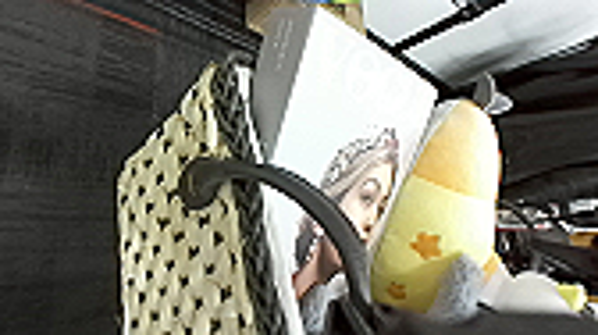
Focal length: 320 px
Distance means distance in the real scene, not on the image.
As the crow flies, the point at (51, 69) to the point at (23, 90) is 0.072 m.
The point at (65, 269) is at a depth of 0.608 m.
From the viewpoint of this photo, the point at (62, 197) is 0.623 m away.
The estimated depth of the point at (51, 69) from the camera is 0.647 m.
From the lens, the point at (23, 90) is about 0.607 m away.
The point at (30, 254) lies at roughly 0.575 m from the camera.
